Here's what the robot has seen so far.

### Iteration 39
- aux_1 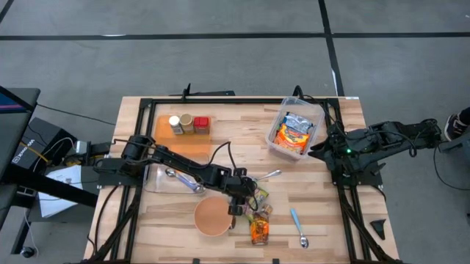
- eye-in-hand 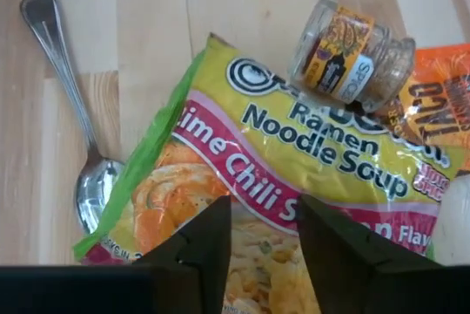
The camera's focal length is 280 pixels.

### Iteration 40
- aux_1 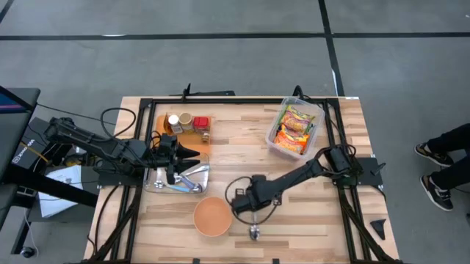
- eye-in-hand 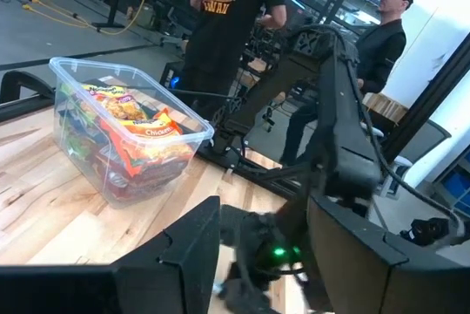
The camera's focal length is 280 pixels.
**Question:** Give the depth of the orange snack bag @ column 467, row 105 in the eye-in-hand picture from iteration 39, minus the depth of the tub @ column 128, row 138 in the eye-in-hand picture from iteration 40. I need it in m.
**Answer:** -0.228 m

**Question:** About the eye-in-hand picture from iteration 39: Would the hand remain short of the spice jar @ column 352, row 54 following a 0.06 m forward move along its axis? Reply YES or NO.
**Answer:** NO

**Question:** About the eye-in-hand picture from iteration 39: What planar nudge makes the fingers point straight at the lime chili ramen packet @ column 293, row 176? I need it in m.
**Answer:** 0.009 m to the right, then 0.014 m up

